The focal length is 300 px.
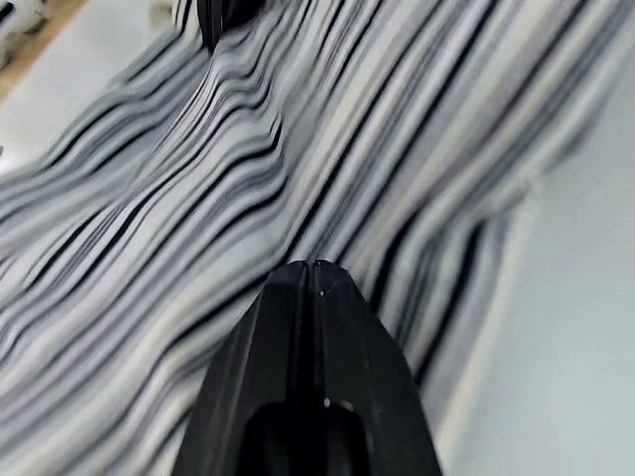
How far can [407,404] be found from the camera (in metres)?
0.053

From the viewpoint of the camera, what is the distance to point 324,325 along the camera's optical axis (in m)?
0.062

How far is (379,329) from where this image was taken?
63 mm

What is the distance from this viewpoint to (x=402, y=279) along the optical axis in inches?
3.38

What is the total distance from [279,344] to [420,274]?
0.156 ft

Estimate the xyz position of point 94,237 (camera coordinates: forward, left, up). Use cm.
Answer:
(12.5, 9.3, 0.7)

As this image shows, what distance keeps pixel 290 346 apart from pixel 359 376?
0.047 feet

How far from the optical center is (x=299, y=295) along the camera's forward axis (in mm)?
70

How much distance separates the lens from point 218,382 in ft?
0.183

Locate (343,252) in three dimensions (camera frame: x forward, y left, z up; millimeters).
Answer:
(101, -8, 1)

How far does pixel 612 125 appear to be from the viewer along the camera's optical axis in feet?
0.325

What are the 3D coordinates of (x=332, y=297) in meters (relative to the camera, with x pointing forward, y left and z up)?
(0.069, -0.003, -0.010)

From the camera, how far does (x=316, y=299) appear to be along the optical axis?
70 mm

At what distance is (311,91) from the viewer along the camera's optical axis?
121 millimetres
